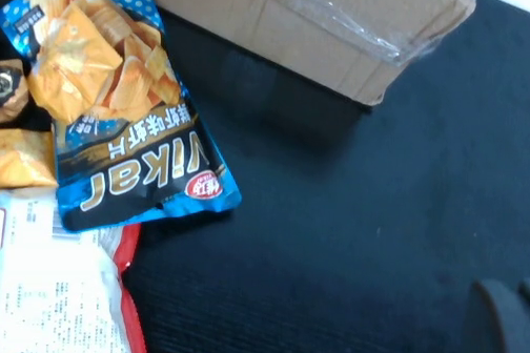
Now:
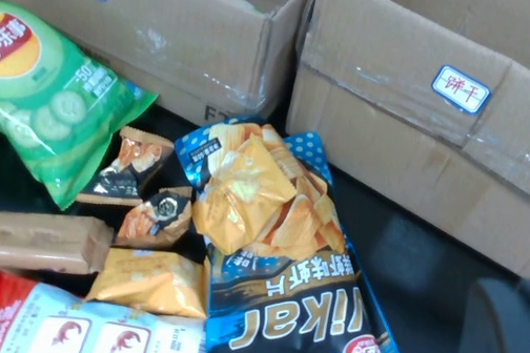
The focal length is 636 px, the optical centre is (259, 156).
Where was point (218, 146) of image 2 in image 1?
[41, 14]
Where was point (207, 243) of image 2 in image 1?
[49, 112]
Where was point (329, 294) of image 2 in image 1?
[166, 146]
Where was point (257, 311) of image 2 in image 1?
[101, 174]
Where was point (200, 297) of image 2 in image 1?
[49, 167]
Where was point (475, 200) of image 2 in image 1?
[292, 35]
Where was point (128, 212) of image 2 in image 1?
out of view
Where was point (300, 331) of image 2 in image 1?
[143, 182]
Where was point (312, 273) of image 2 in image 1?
[148, 131]
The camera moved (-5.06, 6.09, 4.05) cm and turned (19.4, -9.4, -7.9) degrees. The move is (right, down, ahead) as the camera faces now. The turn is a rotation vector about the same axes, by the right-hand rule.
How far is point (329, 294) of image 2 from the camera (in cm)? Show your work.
Same point in image 1: (166, 146)
Lens distortion: small
With the camera's turn undone = (166, 146) rotated by (-19.4, 9.4, 7.9) degrees = (257, 361)
Disparity in x = 257 − 329 = -72 px
Pixels from centre = 257 − 259 = -2 px
Depth = (focal length × move right − pixels from centre × move ahead) ÷ disparity = (636 × (-5.06) − (-2) × 4.05) ÷ (-72) = (-3218.16 − (-8.1)) ÷ (-72) = -3210.06 ÷ (-72) = 44.6 cm
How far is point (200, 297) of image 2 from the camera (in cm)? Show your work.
Same point in image 1: (49, 167)
Lens distortion: small
With the camera's turn undone = (49, 167) rotated by (-19.4, 9.4, 7.9) degrees = (137, 364)
Disparity in y = 364 − 297 = 67 px
Pixels from centre = 364 − 156 = 208 px
Depth = (focal length × move down − pixels from centre × move ahead) ÷ disparity = (636 × 6.09 − 208 × 4.05) ÷ 67 = (3873.24 − 842.4) ÷ 67 = 3030.84 ÷ 67 = 45.2 cm
